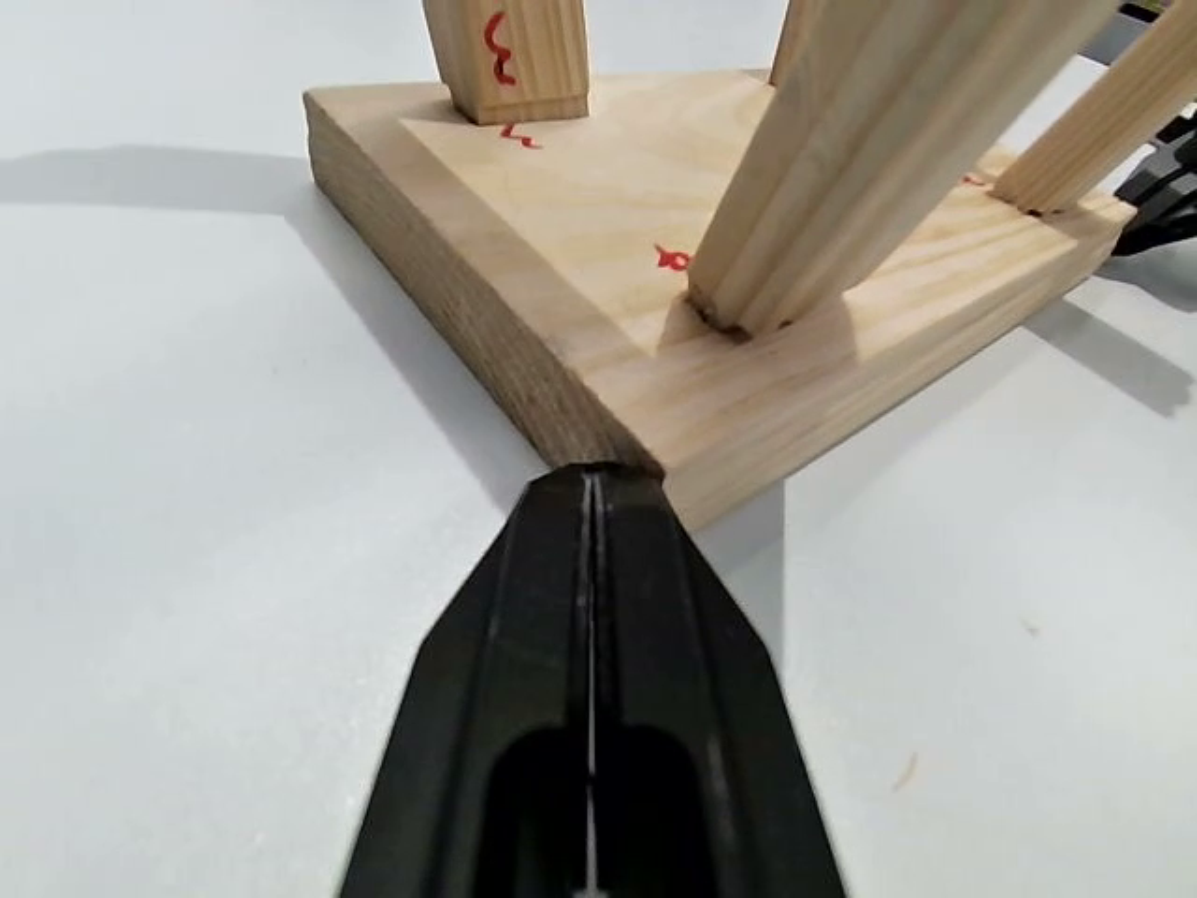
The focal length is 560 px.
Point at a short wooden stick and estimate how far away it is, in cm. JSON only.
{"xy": [1149, 83], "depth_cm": 15.6}
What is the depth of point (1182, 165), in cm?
21.2
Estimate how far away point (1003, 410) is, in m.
0.149
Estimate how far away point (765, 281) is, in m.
0.099
